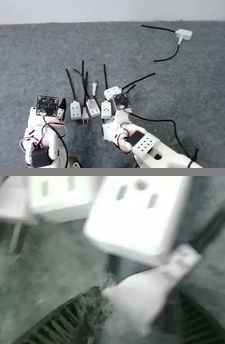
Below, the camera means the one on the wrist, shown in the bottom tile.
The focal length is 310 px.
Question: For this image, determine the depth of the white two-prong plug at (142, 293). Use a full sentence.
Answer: The white two-prong plug at (142, 293) is at a depth of 12.4 centimetres.

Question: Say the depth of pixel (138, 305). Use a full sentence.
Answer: The estimated depth of pixel (138, 305) from the camera is 12.4 centimetres.

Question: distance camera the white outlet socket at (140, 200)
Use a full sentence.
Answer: The range from the camera to the white outlet socket at (140, 200) is 11.3 centimetres.

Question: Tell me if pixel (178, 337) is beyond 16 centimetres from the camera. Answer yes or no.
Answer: no

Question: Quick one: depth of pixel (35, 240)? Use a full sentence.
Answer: Pixel (35, 240) has a depth from the camera of 15.2 centimetres.

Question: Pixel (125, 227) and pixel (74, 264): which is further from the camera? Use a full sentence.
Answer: Out of pixel (125, 227) and pixel (74, 264), the one further from the camera is pixel (74, 264).

